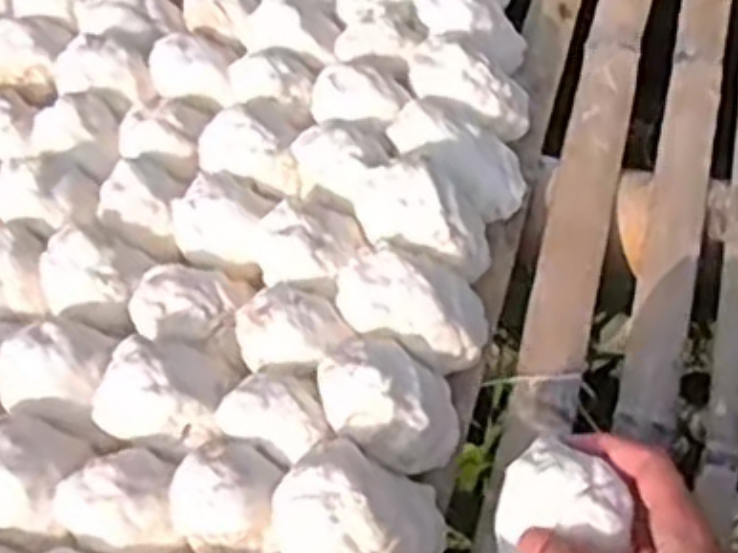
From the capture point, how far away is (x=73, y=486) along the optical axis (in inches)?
24.73

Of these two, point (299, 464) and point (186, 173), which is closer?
point (299, 464)

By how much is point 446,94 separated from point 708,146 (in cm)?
21.4

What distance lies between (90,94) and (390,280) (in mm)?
281

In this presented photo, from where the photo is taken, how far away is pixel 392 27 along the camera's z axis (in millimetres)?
833

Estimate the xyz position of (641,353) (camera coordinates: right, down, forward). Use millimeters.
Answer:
(184, 52, 744)

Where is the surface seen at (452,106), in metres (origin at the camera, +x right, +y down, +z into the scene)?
(0.060, -0.123, 0.795)

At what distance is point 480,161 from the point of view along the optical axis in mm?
782

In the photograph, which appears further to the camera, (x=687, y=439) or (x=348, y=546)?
(x=687, y=439)

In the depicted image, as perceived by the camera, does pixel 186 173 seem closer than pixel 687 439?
No

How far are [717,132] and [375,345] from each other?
1.194ft

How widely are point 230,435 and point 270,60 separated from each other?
306 mm

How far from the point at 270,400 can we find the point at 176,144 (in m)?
0.237

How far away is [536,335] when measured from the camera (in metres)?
0.764

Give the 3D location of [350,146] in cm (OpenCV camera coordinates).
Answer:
(-1.2, -8.9, 76.2)

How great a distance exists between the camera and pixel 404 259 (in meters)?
0.711

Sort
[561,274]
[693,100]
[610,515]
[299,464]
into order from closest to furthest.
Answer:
1. [610,515]
2. [299,464]
3. [561,274]
4. [693,100]

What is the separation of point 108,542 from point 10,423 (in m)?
0.091

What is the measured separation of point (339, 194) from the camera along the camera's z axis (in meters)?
0.757

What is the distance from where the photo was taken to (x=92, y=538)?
0.634 m

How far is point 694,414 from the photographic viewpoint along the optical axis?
705 mm

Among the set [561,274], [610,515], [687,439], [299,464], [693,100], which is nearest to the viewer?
[610,515]

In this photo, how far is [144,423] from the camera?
2.174 ft
